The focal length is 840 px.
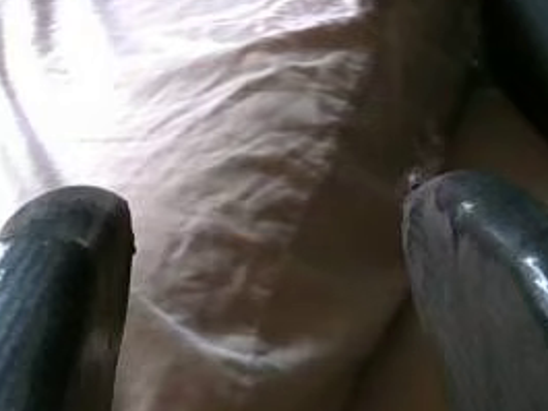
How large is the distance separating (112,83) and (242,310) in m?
0.173

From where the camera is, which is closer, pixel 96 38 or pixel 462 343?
pixel 462 343

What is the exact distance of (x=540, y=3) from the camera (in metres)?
0.493

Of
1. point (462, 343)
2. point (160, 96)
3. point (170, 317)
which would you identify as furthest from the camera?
point (160, 96)

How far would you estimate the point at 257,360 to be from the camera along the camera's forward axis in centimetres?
28.5

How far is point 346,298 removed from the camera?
34.6 cm

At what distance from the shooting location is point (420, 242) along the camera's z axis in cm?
10.0

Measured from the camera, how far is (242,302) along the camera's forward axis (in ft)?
0.991

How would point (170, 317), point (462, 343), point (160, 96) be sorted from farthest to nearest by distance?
point (160, 96) → point (170, 317) → point (462, 343)

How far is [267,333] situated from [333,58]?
0.165 meters

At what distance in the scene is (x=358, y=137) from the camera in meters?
0.395

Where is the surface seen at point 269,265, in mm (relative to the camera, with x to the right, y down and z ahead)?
(-2, 23, 318)

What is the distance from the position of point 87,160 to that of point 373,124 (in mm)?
141

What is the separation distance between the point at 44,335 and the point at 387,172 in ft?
1.168

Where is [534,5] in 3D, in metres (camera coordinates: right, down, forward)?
(0.156, -0.120, 0.501)

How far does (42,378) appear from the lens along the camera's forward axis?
0.199 ft

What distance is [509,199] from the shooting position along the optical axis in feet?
0.273

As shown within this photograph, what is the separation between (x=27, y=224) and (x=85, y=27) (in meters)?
0.432

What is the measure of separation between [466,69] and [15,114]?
290mm

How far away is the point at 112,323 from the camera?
8.4 centimetres

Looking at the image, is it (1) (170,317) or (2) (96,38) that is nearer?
(1) (170,317)

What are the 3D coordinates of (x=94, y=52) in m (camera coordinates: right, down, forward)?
(-0.101, -0.085, 0.457)
